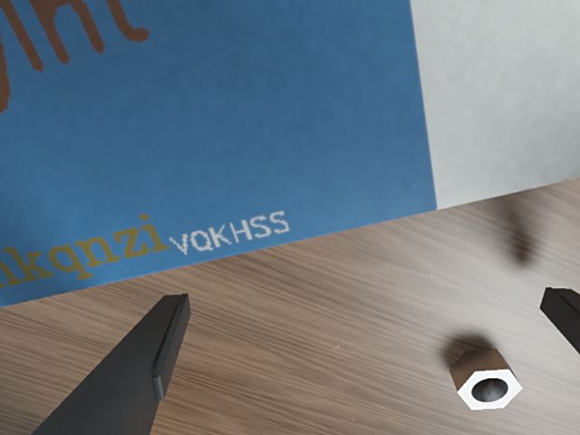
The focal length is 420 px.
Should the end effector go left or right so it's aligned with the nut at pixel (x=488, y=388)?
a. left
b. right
b.
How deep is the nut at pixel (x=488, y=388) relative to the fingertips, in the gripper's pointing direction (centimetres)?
0.5 centimetres
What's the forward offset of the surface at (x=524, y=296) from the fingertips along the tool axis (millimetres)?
8 millimetres
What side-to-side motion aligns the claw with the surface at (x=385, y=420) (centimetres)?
1.3 centimetres right
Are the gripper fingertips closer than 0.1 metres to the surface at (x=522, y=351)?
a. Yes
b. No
a.
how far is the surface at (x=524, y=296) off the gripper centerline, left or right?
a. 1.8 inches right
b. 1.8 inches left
a.
